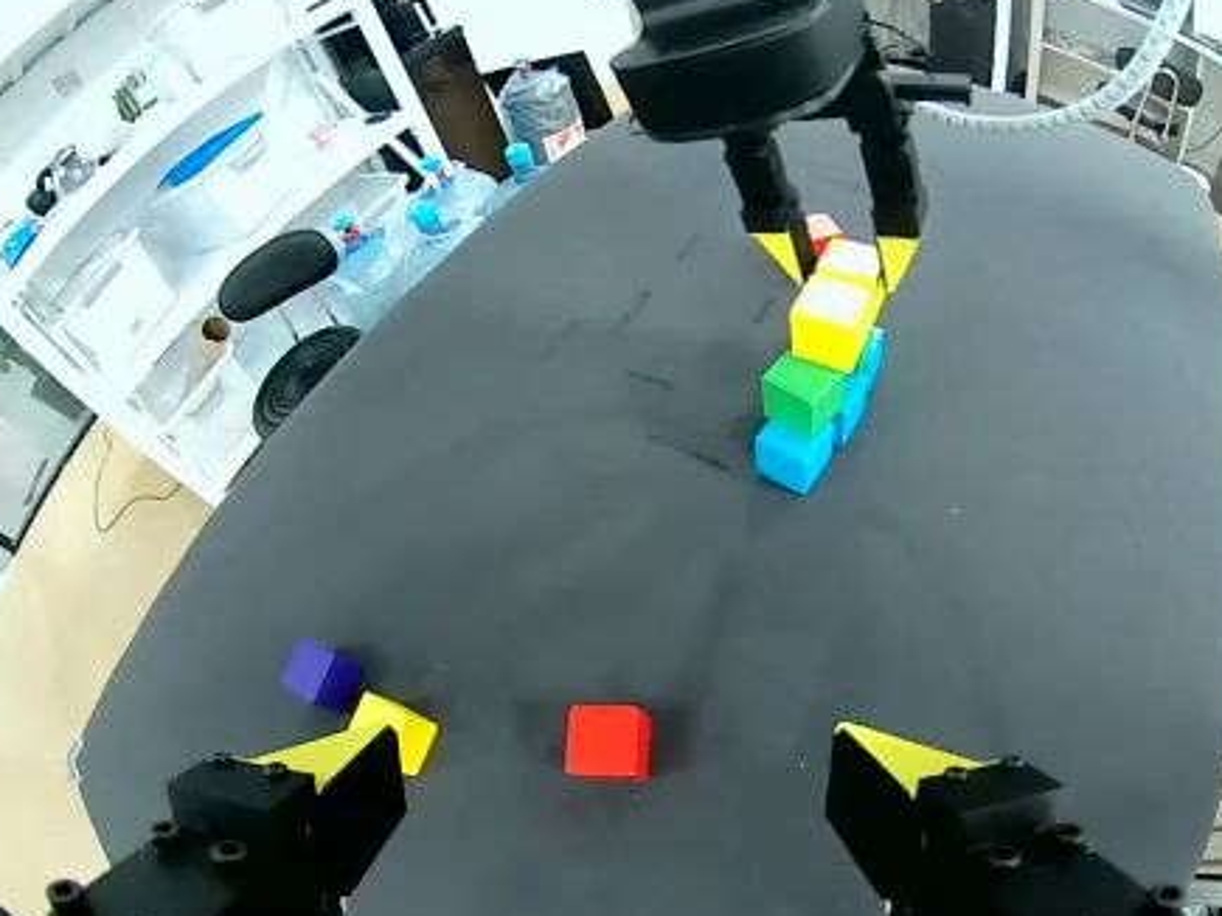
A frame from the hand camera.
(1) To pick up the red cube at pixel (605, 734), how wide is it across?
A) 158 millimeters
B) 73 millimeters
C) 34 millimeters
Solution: C) 34 millimeters
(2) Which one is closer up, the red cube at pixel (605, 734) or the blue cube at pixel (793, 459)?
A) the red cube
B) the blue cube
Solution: A) the red cube
